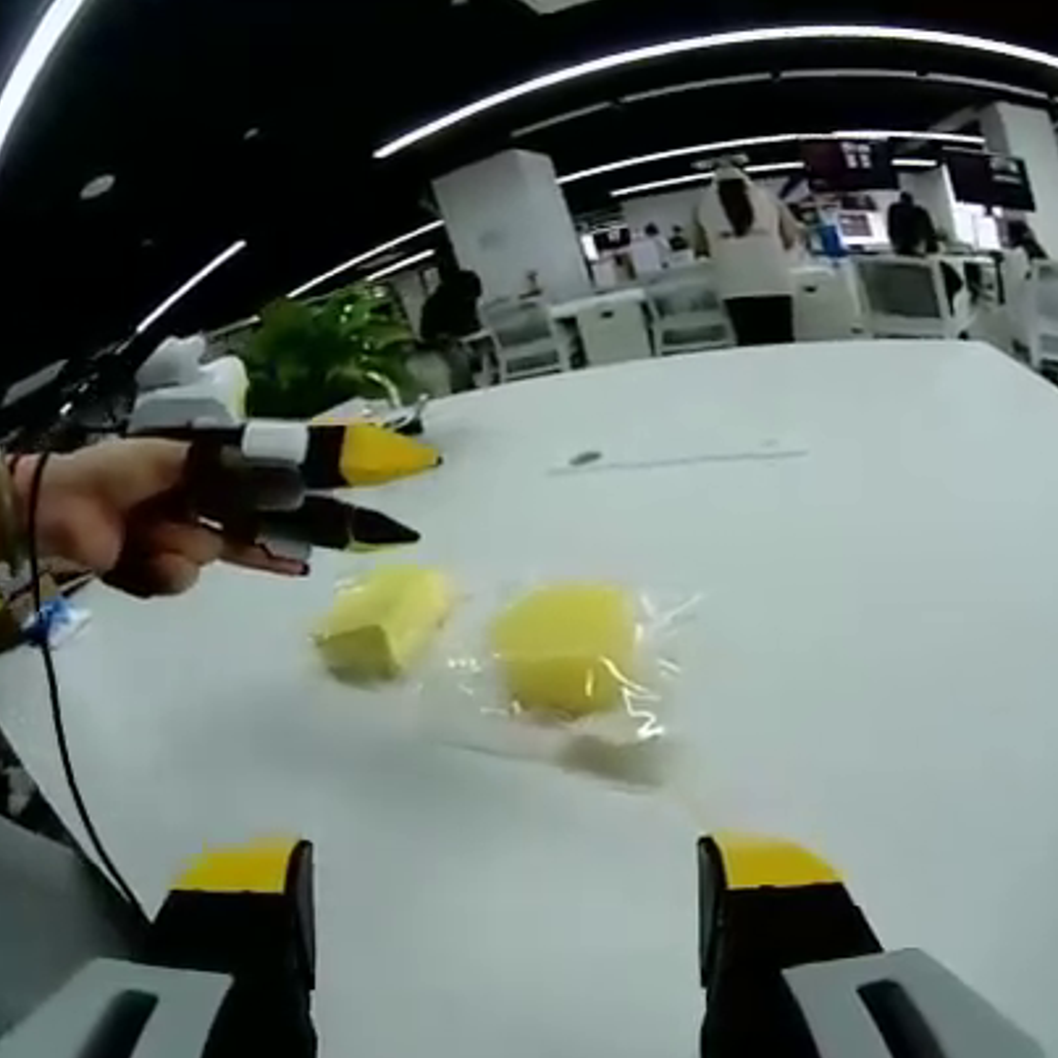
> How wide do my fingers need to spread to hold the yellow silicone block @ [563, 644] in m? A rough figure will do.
0.08 m, roughly.
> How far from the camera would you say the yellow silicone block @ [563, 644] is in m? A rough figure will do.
It's roughly 0.29 m from the lens.
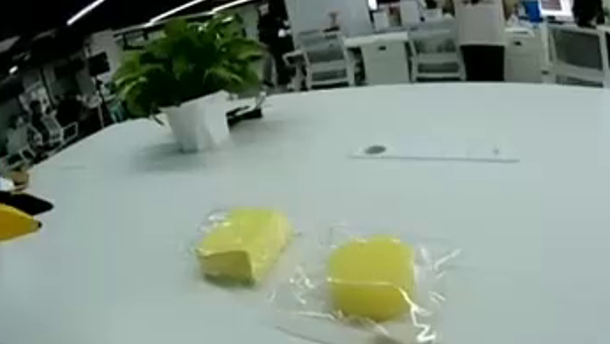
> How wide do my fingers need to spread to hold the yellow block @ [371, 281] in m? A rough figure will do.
0.07 m, roughly.
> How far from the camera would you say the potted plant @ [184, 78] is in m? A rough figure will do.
It's roughly 0.78 m from the lens.
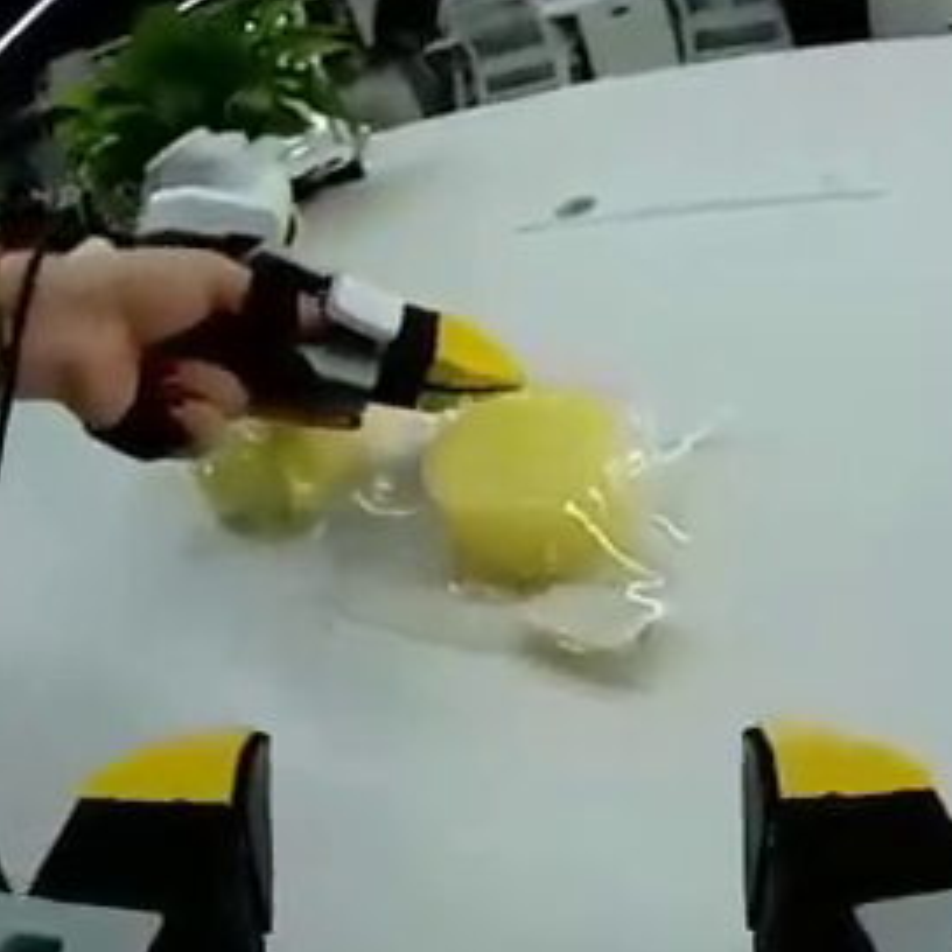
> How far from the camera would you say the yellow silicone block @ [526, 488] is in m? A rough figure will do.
It's roughly 0.27 m from the lens.
